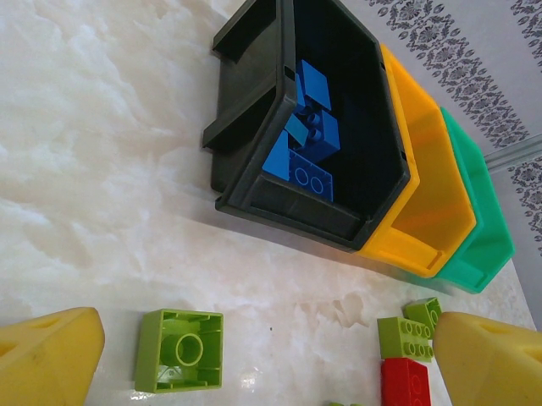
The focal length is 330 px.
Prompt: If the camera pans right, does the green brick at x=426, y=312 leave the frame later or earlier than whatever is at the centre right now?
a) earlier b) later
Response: b

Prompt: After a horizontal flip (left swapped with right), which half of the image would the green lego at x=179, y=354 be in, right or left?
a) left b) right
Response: b

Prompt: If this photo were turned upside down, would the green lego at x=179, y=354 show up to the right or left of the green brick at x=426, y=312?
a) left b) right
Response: b

